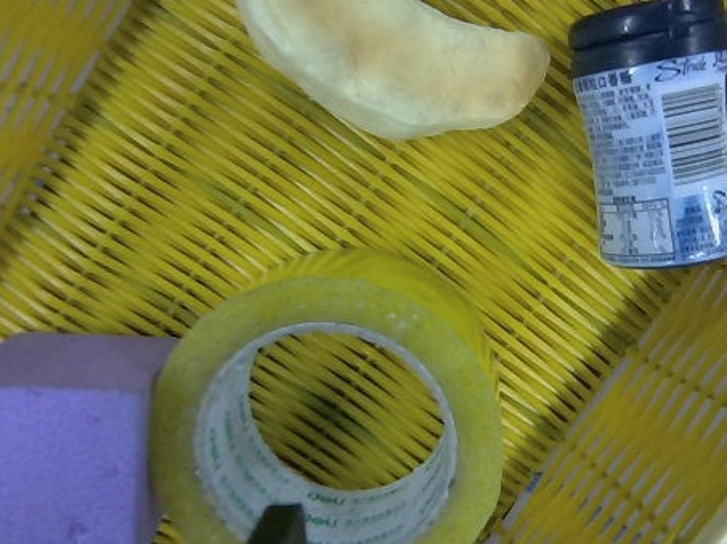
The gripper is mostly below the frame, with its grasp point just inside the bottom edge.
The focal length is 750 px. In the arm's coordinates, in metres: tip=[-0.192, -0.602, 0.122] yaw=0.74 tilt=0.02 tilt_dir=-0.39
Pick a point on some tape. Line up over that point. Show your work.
Tape: at (381, 543)
Spot straight below the gripper: (503, 416)
Offset right in the image ≈ -0.040 m
Offset up in the image ≈ -0.045 m
Image right, in the arm's axes = (cos(yaw), sin(yaw)) = (cos(0.74), sin(0.74)) = (0.738, 0.674)
Image up, in the arm's axes = (-sin(yaw), cos(yaw)) = (-0.674, 0.738)
Move = offset right × image right + offset up × image up = -0.040 × (0.738, 0.674) + (-0.045) × (-0.674, 0.738) = (0.001, -0.060) m
Target = tip + move = (-0.192, -0.602) + (0.001, -0.060) = (-0.191, -0.662) m
Distance to move = √(0.001² + (-0.060)²) = 0.060 m
Lined up before moving (within 0.02 m)? 0.060 ≥ 0.02, so no
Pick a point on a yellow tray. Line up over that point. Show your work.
Yellow tray: at (137, 169)
Spot straight below the gripper: (503, 416)
Offset right in the image ≈ -0.125 m
Offset up in the image ≈ 0.078 m
Image right, in the arm's axes = (cos(yaw), sin(yaw)) = (cos(0.74), sin(0.74)) = (0.738, 0.674)
Image up, in the arm's axes = (-sin(yaw), cos(yaw)) = (-0.674, 0.738)
Move = offset right × image right + offset up × image up = -0.125 × (0.738, 0.674) + 0.078 × (-0.674, 0.738) = (-0.145, -0.027) m
Target = tip + move = (-0.192, -0.602) + (-0.145, -0.027) = (-0.337, -0.629) m
Distance to move = √((-0.145)² + (-0.027)²) = 0.147 m
Lined up before moving (within 0.02 m)? 0.147 ≥ 0.02, so no
